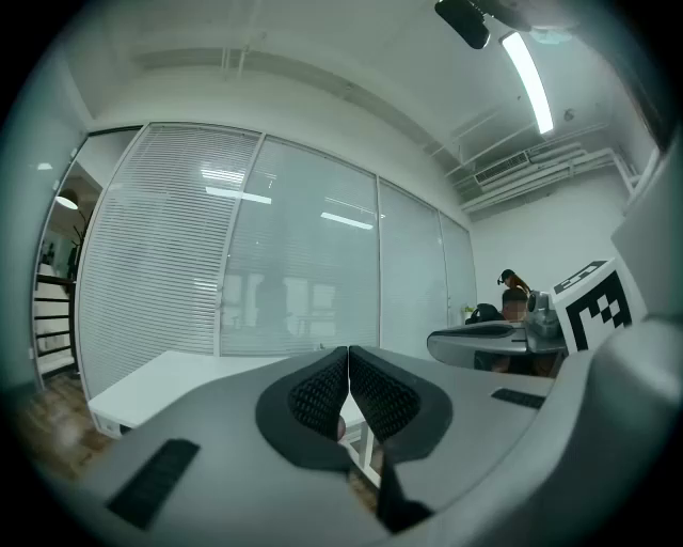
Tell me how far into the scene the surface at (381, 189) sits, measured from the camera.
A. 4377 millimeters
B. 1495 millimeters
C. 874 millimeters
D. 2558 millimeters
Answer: B
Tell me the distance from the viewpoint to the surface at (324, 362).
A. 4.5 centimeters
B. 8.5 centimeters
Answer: B
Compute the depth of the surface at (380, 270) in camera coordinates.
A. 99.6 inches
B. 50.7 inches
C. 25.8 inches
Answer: B
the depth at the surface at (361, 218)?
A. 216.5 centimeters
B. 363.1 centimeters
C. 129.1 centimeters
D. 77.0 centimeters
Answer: C
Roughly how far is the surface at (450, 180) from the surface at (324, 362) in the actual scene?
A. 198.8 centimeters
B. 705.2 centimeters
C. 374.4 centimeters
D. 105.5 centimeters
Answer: C
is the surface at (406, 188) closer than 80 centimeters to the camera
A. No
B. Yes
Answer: A
